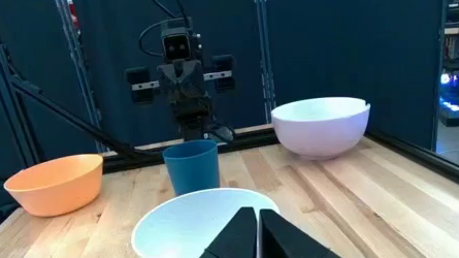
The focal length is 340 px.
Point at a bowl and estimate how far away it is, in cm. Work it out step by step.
Pixel: (321, 125)
Opposite edges: (276, 132), (366, 125)
Apparent size = √((366 − 276)² + (132 − 125)²) = 90 px
Actual size ≈ 16.0 cm
Depth = focal length × actual size ÷ apparent size = 340 × 16.0 ÷ 90 = 60.4 cm
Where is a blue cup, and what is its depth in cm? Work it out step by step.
Pixel: (183, 162)
Opposite edges: (168, 171), (216, 161)
Apparent size = √((216 − 168)² + (171 − 161)²) = 49 px
Actual size ≈ 6.9 cm
Depth = focal length × actual size ÷ apparent size = 340 × 6.9 ÷ 49 = 47.9 cm
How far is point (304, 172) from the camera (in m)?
0.594
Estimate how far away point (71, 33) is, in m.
1.190
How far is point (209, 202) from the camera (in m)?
0.414
